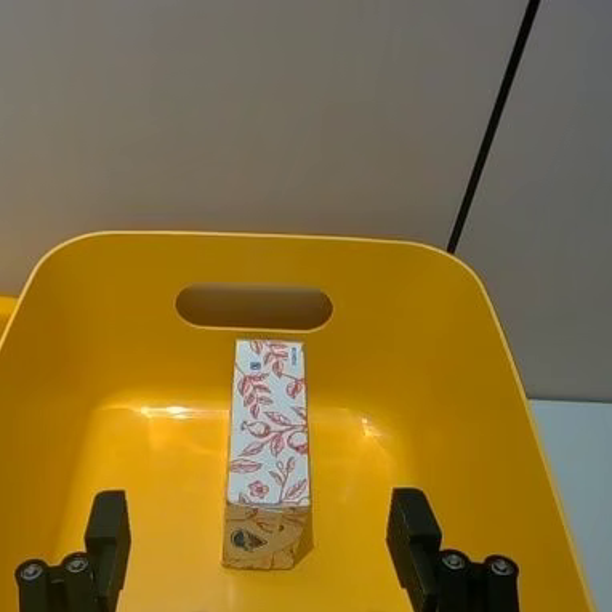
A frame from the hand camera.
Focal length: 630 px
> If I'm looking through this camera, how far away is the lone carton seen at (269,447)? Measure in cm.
28.3
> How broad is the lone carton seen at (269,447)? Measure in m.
0.036
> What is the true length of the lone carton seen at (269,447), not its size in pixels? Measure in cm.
11.5
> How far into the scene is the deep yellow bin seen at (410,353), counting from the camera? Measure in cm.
33.1
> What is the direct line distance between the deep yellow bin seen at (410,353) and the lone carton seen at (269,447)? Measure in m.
0.102
